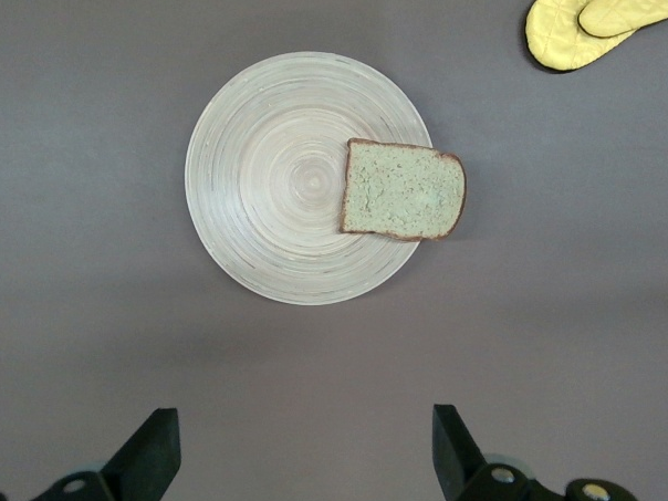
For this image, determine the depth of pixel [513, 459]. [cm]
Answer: 59.7 cm.
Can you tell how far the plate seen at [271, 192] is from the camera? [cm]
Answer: 54.4 cm.
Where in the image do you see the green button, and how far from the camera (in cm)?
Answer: No green button visible.
